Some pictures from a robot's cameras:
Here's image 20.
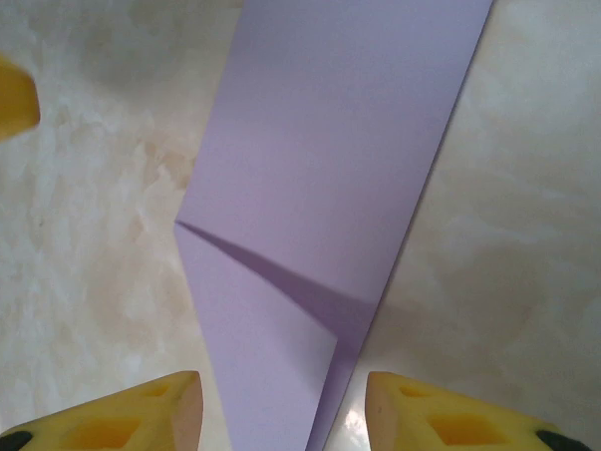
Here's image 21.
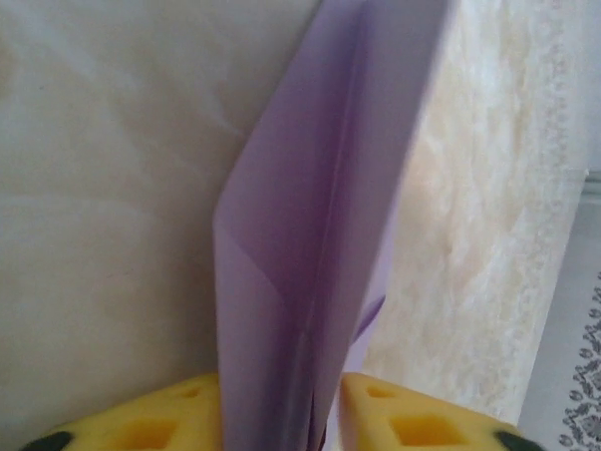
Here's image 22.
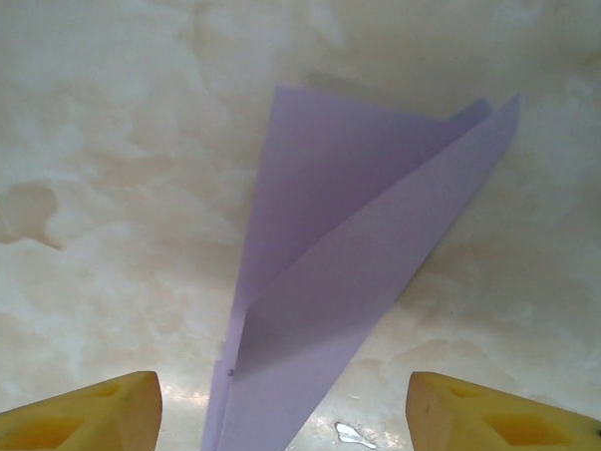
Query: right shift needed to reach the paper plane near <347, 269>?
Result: yes
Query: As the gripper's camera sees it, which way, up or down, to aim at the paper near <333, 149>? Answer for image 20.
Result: up
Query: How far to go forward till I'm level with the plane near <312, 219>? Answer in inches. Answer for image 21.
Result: 1.3 inches
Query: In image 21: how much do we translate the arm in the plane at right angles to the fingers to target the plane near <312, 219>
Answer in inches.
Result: right 0.3 inches and up 1.2 inches
